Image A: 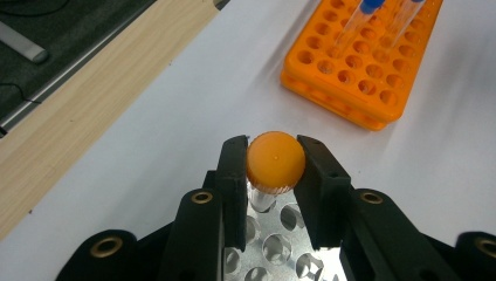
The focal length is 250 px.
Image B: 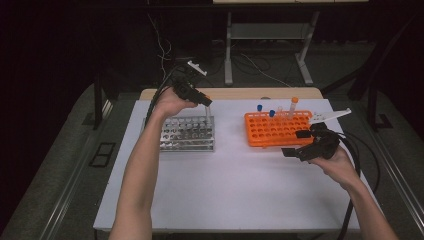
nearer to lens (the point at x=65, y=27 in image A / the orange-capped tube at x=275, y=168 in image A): The orange-capped tube at x=275, y=168 in image A.
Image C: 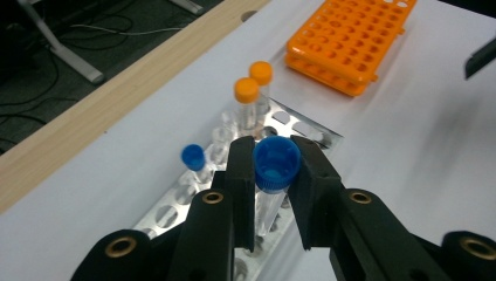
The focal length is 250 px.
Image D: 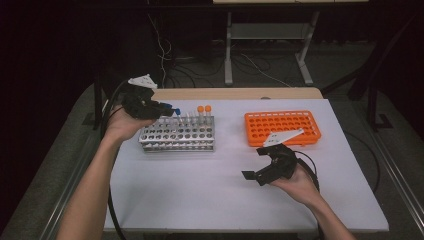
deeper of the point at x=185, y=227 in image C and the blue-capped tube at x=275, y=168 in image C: The blue-capped tube at x=275, y=168 in image C.
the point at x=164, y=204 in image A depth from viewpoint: 0.240m.
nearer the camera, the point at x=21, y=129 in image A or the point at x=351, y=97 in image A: The point at x=351, y=97 in image A.
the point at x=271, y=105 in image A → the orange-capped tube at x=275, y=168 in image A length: 0.209m.
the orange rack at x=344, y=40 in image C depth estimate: 0.374m.
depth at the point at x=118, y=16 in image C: 1.570m.
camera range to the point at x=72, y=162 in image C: 0.314m.
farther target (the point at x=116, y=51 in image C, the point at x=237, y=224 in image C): The point at x=116, y=51 in image C.
